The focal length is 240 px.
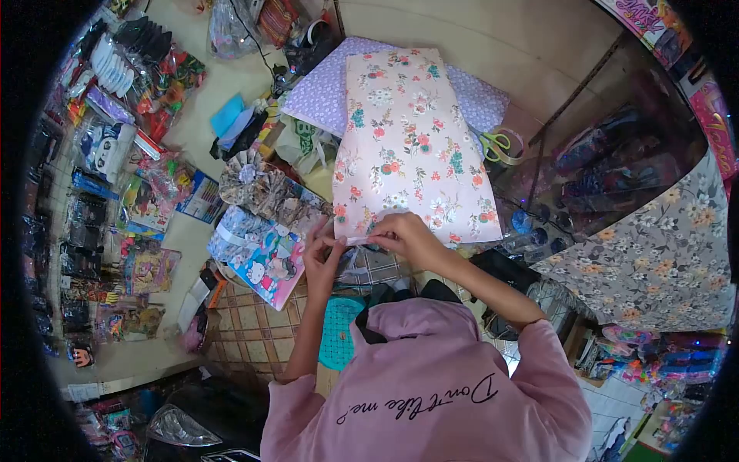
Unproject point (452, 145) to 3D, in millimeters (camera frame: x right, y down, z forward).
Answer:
(120, -150, 394)

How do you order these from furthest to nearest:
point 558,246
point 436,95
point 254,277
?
point 254,277 > point 558,246 > point 436,95

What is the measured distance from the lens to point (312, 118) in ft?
1.660

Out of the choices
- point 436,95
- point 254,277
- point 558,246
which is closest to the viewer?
point 436,95

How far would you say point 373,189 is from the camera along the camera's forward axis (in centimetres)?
40.2

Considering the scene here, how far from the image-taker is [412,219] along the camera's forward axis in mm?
346

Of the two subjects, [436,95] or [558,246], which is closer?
[436,95]

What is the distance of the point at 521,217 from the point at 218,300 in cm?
185.9

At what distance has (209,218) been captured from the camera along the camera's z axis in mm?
1255

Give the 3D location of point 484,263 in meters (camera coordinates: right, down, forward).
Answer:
(0.610, 0.214, 1.360)

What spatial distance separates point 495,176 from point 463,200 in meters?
0.408

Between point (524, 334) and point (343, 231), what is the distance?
362mm

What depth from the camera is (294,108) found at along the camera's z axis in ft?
1.693

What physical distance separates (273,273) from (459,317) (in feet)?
2.359

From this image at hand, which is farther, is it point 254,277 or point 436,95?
point 254,277

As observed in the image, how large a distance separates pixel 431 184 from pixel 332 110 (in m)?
0.298

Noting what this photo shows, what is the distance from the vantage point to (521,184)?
2.013 feet

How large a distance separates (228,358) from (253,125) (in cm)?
160.6

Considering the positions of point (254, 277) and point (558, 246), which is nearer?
point (558, 246)

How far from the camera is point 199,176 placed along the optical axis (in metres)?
0.989

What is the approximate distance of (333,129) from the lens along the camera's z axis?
499 mm

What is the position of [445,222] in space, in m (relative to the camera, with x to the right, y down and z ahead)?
(0.107, -0.011, 0.413)

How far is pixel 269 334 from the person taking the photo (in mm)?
1349
